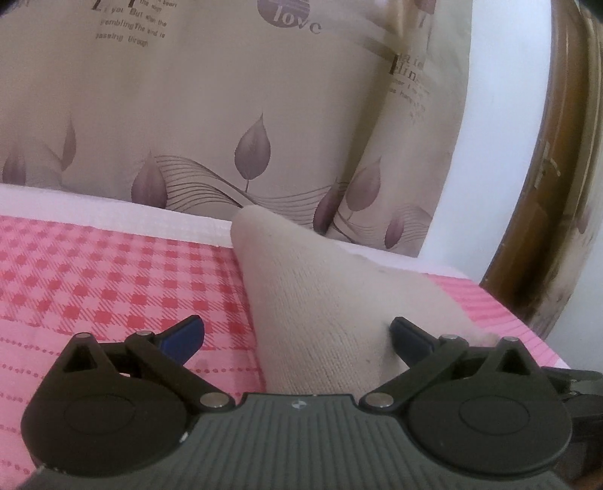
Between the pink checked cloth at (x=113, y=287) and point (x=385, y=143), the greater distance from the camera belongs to point (x=385, y=143).
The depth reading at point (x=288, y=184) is seventeen inches.
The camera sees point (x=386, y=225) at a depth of twenty inches.
